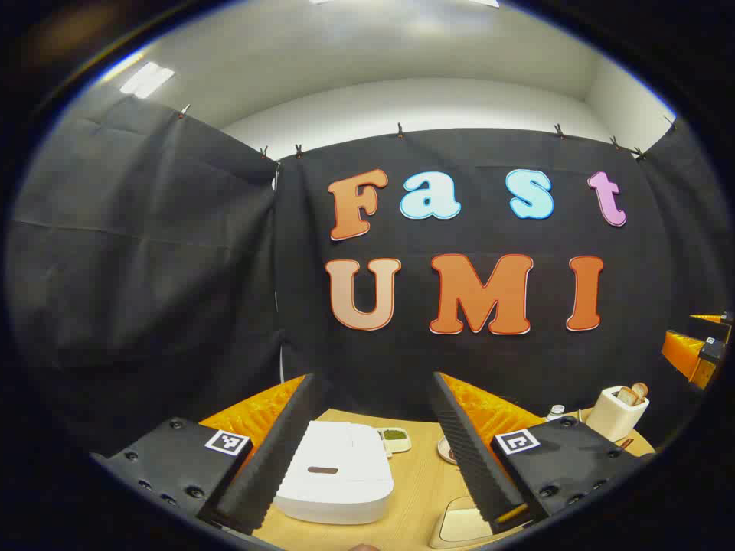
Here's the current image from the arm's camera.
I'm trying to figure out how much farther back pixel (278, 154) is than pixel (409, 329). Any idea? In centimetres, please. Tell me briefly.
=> 45.7 centimetres behind.
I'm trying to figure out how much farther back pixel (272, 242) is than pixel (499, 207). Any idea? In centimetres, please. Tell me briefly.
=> 39.9 centimetres behind.
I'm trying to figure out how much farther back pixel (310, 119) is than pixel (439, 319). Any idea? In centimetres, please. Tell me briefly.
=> 51.9 centimetres behind.
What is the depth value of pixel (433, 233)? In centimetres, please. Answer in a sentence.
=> That's 86.1 centimetres.
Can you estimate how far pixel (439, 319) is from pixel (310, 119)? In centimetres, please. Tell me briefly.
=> Straight line: 161.5 centimetres.
